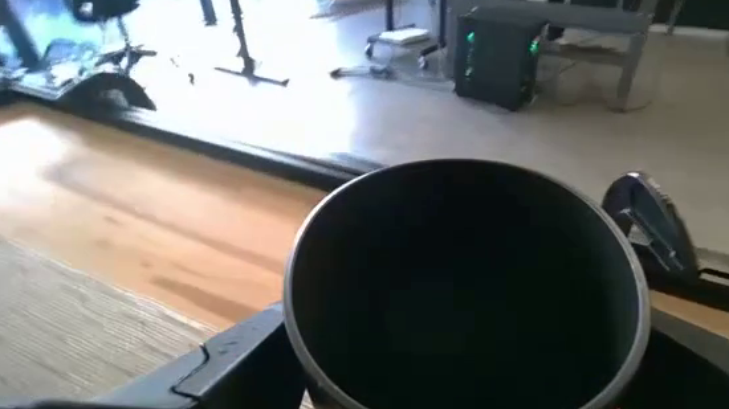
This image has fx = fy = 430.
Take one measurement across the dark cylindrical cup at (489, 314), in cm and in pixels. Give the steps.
Physical size ≈ 6.6 cm
Edges: (284, 314), (650, 314)
Apparent size = 650 - 284 = 366 px
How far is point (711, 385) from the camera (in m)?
0.067
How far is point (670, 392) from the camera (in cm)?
7.6
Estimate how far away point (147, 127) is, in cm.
44.8
